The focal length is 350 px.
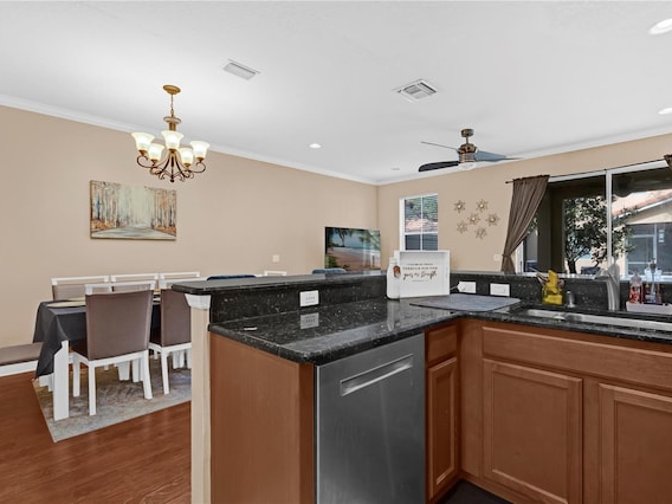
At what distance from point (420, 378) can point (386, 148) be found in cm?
422

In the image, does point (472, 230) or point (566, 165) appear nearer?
point (566, 165)

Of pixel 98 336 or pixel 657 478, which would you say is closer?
pixel 657 478

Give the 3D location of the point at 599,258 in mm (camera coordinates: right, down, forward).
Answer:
(3634, 91, 4697)

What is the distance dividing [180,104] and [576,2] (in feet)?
11.1

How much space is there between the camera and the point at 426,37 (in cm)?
242

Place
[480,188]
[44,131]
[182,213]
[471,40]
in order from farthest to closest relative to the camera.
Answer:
[480,188]
[182,213]
[44,131]
[471,40]

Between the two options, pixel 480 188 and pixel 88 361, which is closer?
pixel 88 361

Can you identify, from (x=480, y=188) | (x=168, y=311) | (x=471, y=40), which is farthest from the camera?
(x=480, y=188)

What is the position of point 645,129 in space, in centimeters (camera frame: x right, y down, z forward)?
(381, -150, 417)

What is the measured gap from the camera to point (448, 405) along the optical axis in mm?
1670

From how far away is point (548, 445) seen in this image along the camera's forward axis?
1.49 meters

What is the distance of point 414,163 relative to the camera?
235 inches

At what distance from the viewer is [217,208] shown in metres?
5.02

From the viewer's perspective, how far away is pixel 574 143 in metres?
4.76

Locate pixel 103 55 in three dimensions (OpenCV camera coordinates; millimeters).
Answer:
(-1754, -1487, 2654)

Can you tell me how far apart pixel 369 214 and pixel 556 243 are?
11.4 ft

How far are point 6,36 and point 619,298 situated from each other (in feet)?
14.0

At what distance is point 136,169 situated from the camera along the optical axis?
4.29 m

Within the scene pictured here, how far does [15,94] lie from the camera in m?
3.40

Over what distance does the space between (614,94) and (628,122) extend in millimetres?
1031

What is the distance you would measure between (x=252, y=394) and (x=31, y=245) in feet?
12.3

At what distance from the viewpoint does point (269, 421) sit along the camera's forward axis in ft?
3.85
